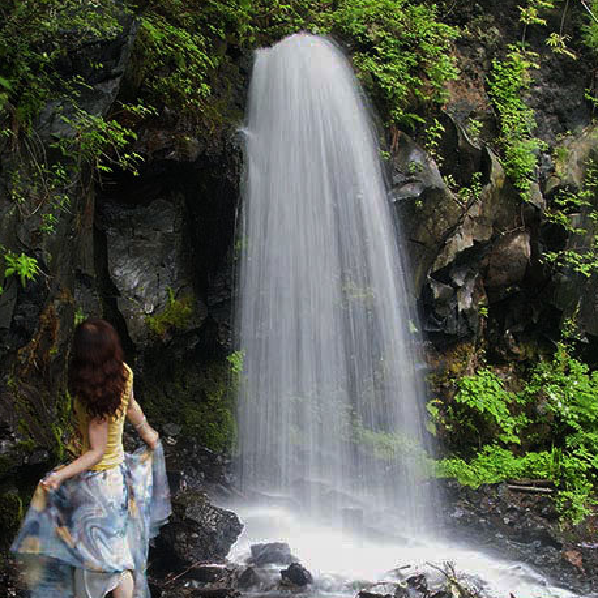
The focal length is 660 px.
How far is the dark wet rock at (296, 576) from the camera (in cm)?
572.3
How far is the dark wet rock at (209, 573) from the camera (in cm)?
569.9
